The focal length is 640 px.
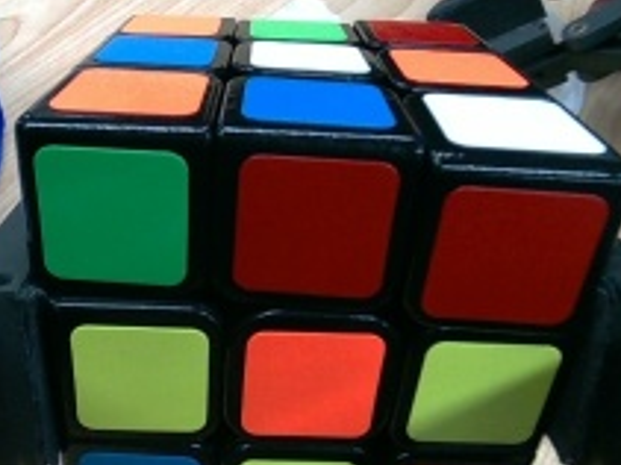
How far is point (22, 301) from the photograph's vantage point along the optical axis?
6.6 centimetres

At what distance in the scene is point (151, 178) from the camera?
0.06 meters

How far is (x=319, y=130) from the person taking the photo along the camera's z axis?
63mm

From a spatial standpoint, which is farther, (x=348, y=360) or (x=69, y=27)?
(x=69, y=27)

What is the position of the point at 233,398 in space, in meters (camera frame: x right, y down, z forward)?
(-0.009, 0.019, 0.075)

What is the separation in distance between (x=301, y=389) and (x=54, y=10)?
0.773 ft

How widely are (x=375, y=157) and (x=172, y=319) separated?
28 millimetres

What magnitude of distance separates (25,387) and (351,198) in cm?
4.2

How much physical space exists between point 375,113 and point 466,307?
0.90 inches

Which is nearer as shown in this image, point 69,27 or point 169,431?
point 169,431

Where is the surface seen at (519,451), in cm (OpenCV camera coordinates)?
(2.5, 2.6, 8.2)

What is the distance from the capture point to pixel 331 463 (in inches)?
3.19

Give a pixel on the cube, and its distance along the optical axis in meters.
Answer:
[316,284], 0.069 meters

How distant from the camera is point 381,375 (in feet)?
0.25

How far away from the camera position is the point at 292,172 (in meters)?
0.06

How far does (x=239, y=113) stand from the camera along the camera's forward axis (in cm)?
6.5

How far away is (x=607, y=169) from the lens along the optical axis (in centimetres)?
6.7
